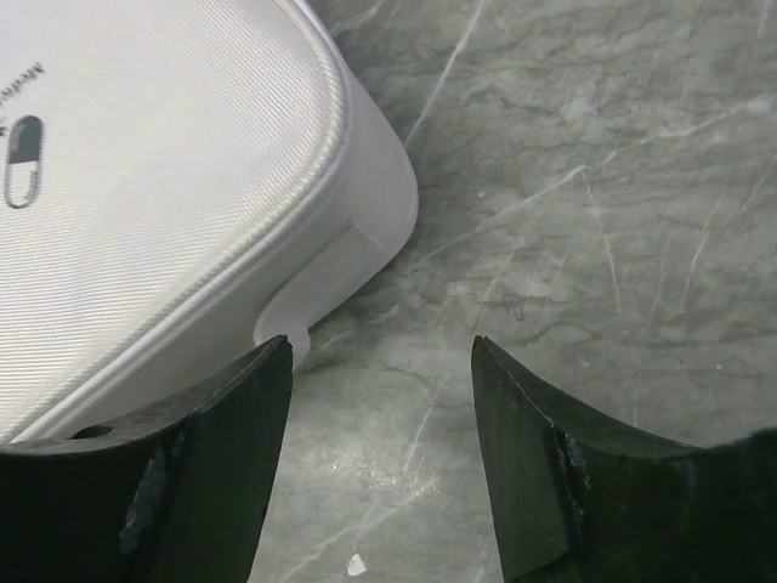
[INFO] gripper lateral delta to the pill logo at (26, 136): left 150 millimetres
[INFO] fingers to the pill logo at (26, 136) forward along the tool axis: 91 millimetres
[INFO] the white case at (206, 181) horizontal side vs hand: left
